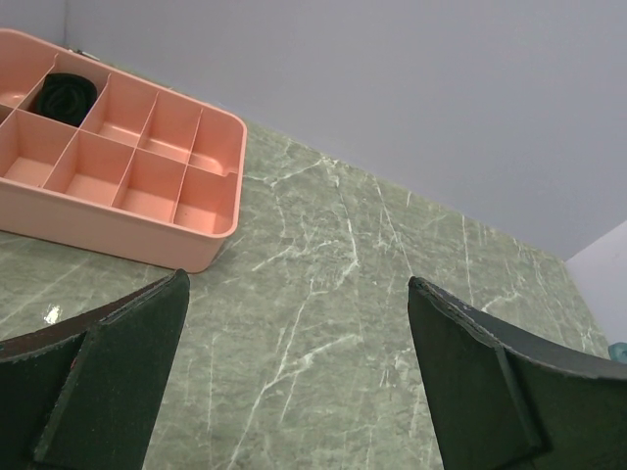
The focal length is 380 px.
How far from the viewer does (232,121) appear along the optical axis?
541 millimetres

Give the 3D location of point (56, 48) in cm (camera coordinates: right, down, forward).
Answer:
(-30.7, -22.7, 45.4)

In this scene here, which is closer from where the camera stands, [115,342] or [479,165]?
[115,342]

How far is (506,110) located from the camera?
70.1 cm

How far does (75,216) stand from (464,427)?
1.240 ft

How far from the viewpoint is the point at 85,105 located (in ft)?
1.503

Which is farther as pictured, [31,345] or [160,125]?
[160,125]

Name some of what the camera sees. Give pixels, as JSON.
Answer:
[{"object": "black coiled tie", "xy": [64, 95]}]

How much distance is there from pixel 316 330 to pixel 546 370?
0.428m

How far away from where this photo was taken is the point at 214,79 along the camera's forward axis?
66.7cm

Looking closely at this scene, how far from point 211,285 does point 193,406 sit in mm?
139

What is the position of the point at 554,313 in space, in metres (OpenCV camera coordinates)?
(0.500, 0.157, 0.782)

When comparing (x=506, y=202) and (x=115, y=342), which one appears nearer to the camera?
(x=115, y=342)

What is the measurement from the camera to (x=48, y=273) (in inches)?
14.66

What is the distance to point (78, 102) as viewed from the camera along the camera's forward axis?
0.453 m

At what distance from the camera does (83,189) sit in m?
0.447

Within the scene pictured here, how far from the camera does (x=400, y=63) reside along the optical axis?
2.114 feet

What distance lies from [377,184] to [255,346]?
464 millimetres
